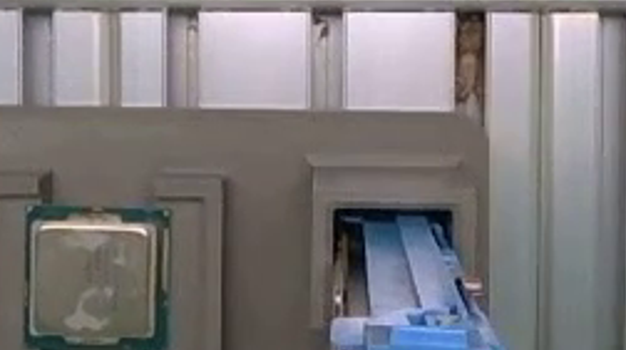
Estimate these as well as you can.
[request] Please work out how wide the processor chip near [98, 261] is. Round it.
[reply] about 4 cm
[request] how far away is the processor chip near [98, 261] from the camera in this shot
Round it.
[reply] about 25 cm
